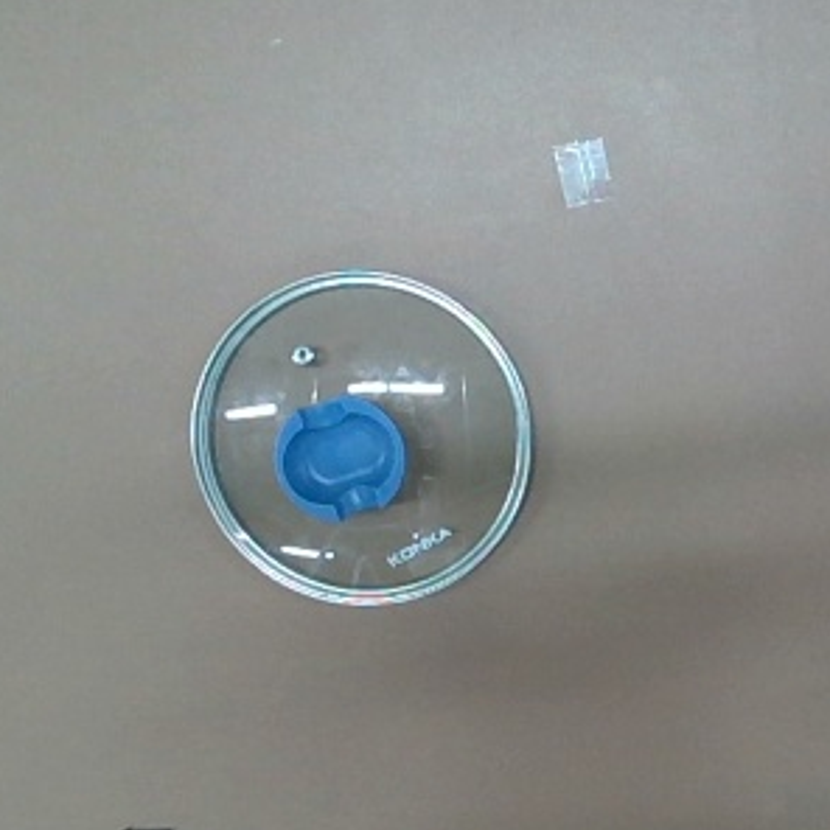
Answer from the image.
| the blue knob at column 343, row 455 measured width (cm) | 6 |
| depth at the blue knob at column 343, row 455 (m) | 0.52 |
